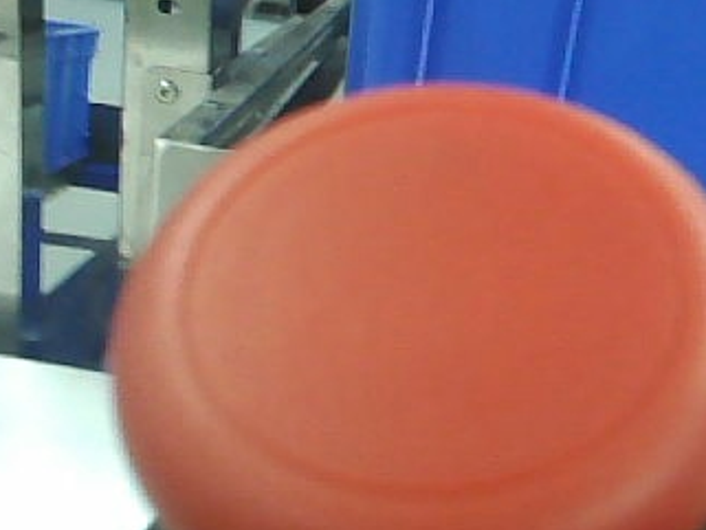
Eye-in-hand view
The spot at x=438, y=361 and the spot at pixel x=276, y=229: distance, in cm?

It comes to 1.7 cm.

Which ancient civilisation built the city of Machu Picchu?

Machu Picchu was built by the Inca civilisation.

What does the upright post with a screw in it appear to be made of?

Bare metal, possibly steel.

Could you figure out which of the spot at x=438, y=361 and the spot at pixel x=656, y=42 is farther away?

The spot at pixel x=656, y=42 sits farther back.

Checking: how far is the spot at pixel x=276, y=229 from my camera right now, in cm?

Roughly 8.1 cm from the viewpoint.

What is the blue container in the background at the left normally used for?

It is normally used for storing or carrying items.

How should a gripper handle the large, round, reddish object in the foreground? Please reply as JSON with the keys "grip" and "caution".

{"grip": "Hold it by opposite sides of its rounded rim, if it is free to move.", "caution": "Back away first for a clearer view, and confirm that it is not a control or a fixed part before applying force."}

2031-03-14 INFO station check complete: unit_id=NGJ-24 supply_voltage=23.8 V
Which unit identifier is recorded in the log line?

NGJ-24

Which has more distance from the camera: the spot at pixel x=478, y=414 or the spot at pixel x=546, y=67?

It's the spot at pixel x=546, y=67.

